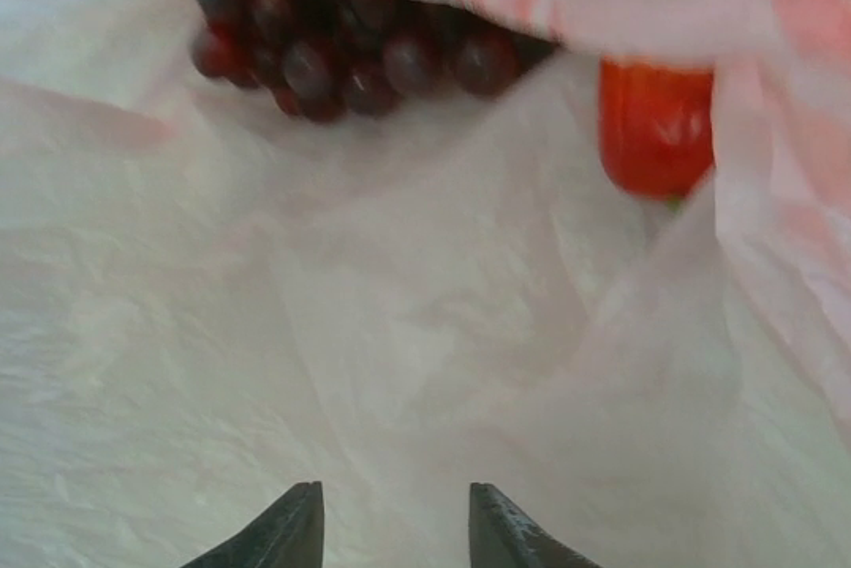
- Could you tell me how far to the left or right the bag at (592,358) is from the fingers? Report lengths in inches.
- Right by 2.1 inches.
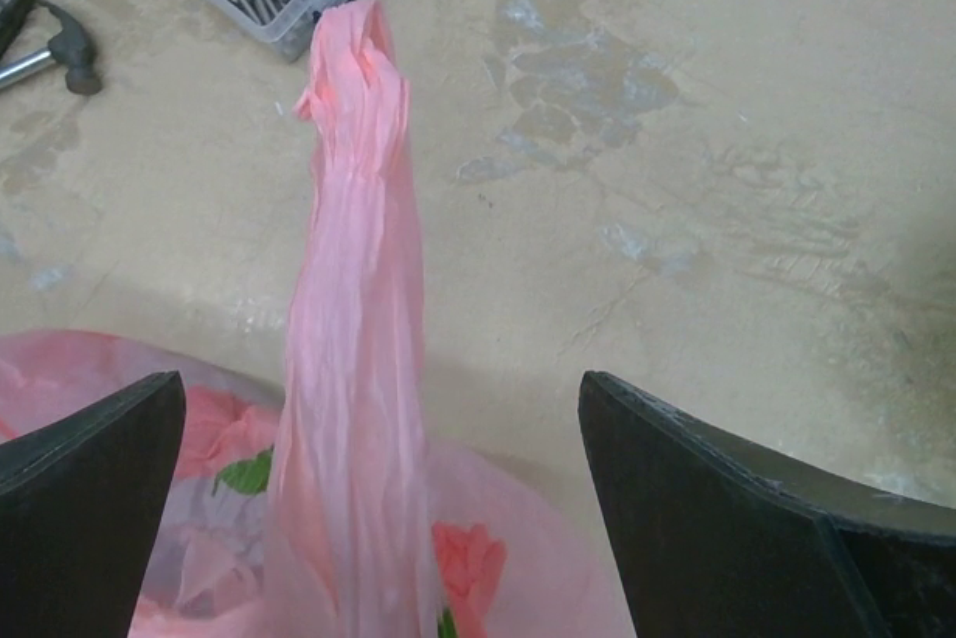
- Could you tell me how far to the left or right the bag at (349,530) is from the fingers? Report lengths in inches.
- Left by 0.2 inches.
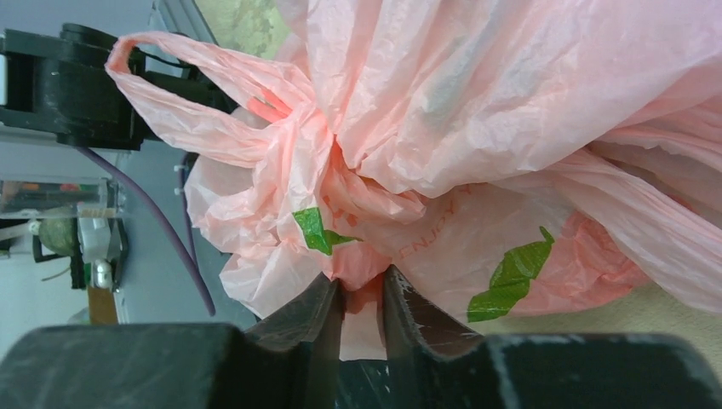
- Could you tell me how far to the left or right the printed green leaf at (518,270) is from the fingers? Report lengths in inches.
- Right by 2.3 inches.
